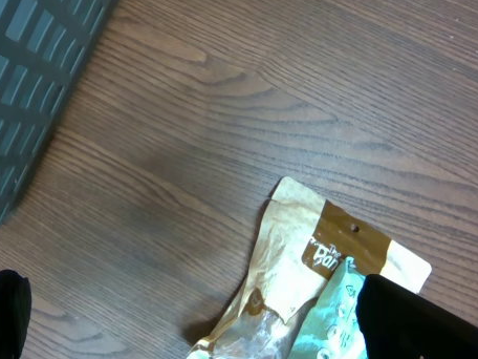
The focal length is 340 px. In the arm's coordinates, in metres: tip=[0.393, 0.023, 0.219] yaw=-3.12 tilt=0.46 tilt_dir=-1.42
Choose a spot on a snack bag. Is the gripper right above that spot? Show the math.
Snack bag: at (310, 234)
Going straight down, the gripper lands at: (203, 207)
Error right in the image ≈ 0.092 m
Error up in the image ≈ -0.019 m
Image right, in the arm's axes = (cos(yaw), sin(yaw)) = (cos(-3.12), sin(-3.12)) = (-1.000, -0.022)
Image up, in the arm's axes = (-sin(yaw), cos(yaw)) = (0.022, -1.000)
Move = error right × image right + error up × image up = 0.092 × (-1.000, -0.022) + (-0.019) × (0.022, -1.000) = (-0.092, 0.017) m
New position = tip + move = (0.393, 0.023) + (-0.092, 0.017) = (0.301, 0.040) m
Distance to move = √((-0.092)² + 0.017²) = 0.094 m
Lined up (within 0.02 m)? 0.094 ≥ 0.02, so no
